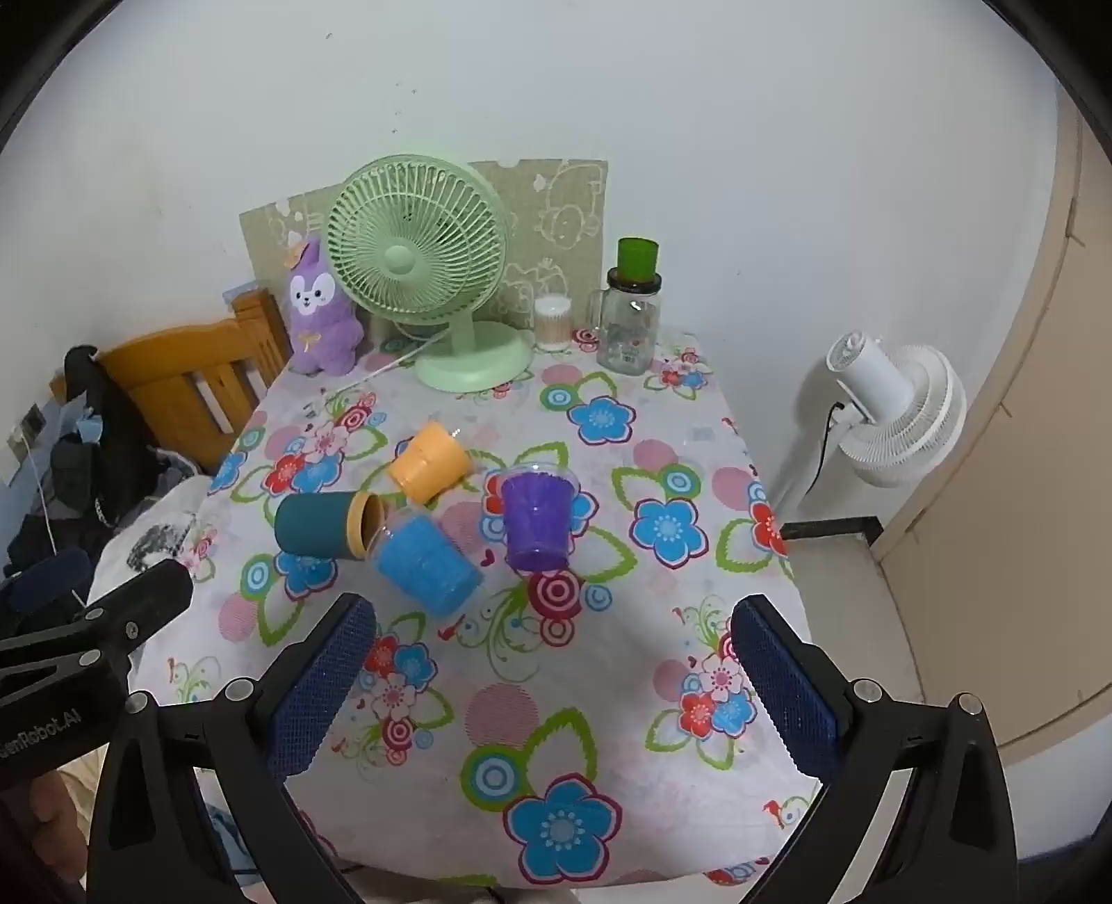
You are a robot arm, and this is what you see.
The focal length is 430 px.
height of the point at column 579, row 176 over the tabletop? Approx. 25.9 centimetres.
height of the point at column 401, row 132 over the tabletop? Approx. 35.1 centimetres.
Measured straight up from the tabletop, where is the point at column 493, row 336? Approx. 2.5 centimetres.
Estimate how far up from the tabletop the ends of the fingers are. Approx. 22.9 centimetres.
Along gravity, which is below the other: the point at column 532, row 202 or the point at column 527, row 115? The point at column 532, row 202.
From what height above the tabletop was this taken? Approx. 35.0 centimetres.
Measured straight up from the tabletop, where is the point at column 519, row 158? Approx. 28.8 centimetres.
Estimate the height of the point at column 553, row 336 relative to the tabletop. Approx. 2.5 centimetres.
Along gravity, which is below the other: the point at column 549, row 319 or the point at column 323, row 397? The point at column 323, row 397.
